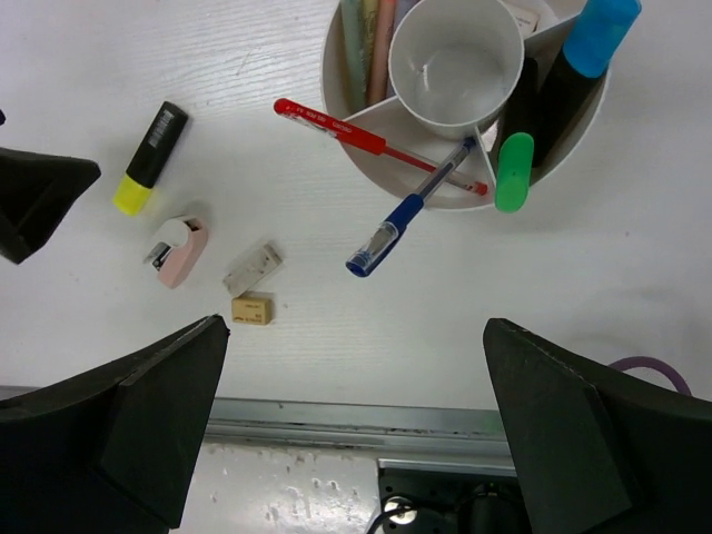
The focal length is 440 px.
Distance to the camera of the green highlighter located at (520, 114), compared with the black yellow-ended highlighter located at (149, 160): closer.
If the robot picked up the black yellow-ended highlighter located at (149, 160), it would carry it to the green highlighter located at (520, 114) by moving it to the right in the frame.
